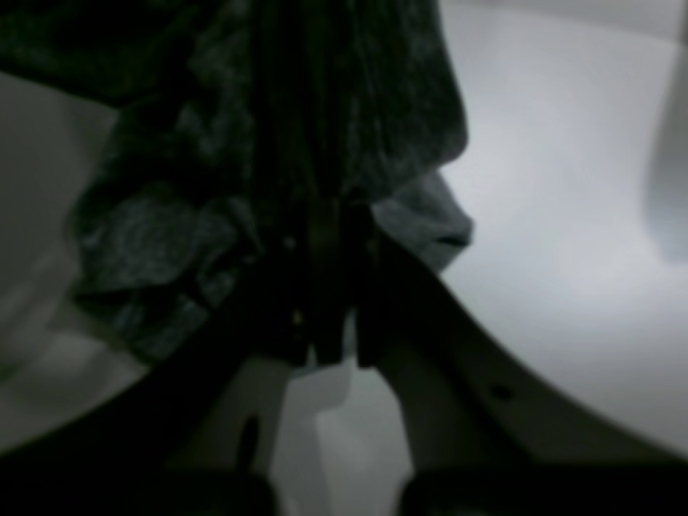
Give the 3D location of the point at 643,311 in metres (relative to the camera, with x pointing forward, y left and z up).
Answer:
(0.235, -0.180, -0.032)

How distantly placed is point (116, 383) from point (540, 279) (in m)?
0.22

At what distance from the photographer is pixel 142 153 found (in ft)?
0.54

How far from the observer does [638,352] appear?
23.1 cm

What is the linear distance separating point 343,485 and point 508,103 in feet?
0.72

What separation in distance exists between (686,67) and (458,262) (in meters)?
0.22

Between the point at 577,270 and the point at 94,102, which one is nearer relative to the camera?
the point at 94,102

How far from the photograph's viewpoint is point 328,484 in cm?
18.0

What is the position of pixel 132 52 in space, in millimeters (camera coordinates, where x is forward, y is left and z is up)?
(166, 90, 87)

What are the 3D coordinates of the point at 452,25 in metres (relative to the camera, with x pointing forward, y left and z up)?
(0.220, -0.061, 0.131)

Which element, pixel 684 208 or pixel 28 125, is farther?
pixel 684 208

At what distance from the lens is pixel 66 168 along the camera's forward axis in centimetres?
16.3

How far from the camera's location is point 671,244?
24.4 cm

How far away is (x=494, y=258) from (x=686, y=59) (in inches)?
8.12

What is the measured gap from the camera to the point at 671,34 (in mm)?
260

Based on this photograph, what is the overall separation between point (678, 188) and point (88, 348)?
342 mm

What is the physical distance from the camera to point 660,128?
0.25m

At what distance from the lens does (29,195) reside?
0.16m

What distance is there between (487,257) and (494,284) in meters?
0.01

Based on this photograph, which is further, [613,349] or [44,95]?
[613,349]

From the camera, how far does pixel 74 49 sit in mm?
162
